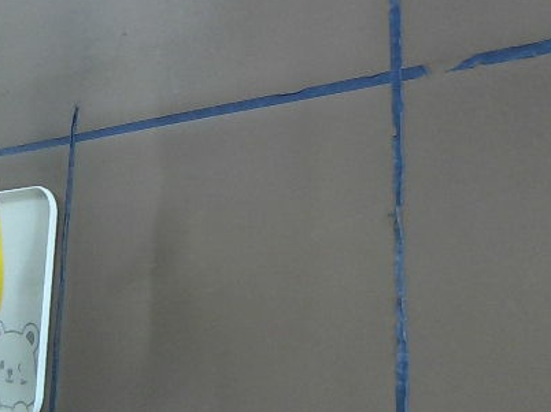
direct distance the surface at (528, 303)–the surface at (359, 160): 16.2 centimeters
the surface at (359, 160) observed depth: 50.9 centimeters
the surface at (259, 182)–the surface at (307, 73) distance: 10.5 centimeters
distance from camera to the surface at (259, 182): 56.3 centimeters
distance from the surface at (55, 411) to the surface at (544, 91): 57.0 centimeters
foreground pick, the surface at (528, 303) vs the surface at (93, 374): The surface at (528, 303)
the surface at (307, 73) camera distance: 54.8 centimeters
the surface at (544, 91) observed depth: 43.5 centimeters
